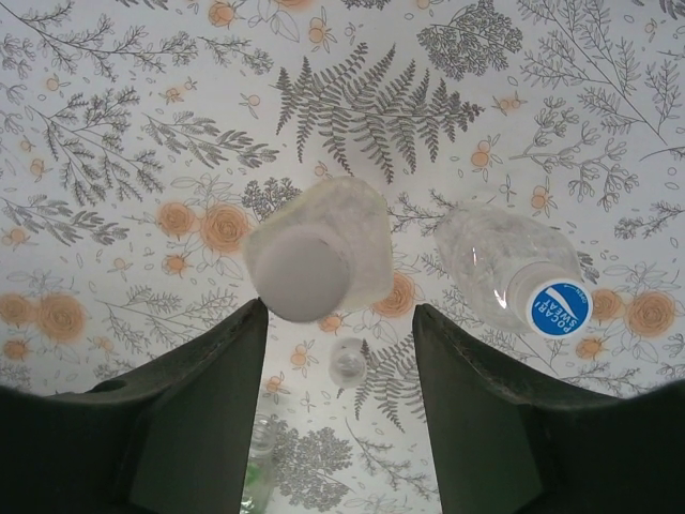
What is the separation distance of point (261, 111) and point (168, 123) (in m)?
0.07

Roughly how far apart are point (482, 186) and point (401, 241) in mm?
76

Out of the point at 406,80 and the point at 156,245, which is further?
the point at 156,245

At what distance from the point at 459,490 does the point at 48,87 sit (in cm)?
39.7

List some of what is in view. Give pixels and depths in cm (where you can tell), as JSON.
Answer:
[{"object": "white cap", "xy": [302, 273]}, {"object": "clear bottle", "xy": [487, 262]}, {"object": "blue cap", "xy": [559, 308], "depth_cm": 18.3}, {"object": "pale bottle", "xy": [348, 225]}]

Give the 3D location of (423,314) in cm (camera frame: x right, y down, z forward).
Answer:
(2.5, 1.9, 13.4)

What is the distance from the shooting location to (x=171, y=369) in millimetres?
84

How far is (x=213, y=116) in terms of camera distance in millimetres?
328

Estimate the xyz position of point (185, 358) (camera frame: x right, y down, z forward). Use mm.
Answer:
(-34, 22, 90)

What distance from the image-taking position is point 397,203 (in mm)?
337

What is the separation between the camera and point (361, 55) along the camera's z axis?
31.5 cm

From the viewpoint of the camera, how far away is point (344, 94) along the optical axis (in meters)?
0.32

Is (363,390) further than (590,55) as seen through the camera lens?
Yes

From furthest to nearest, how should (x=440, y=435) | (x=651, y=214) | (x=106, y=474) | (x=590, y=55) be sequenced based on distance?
1. (x=651, y=214)
2. (x=590, y=55)
3. (x=440, y=435)
4. (x=106, y=474)

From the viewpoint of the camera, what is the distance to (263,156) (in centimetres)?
33.3

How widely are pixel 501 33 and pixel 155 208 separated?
30.1 cm

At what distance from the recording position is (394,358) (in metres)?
0.36

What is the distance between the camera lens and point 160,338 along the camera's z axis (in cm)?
37.0
